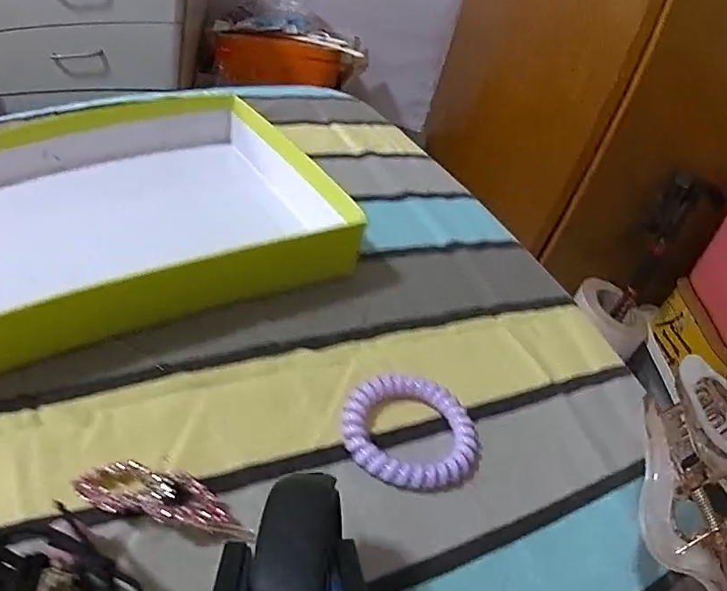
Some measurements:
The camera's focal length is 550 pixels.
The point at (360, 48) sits 135.3 cm from the camera.
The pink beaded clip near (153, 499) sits 15.0 cm from the camera.
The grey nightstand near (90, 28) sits 82.3 cm from the camera.
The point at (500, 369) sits 24.7 cm from the camera.
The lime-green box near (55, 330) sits 17.9 cm from the camera.
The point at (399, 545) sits 17.0 cm from the camera.
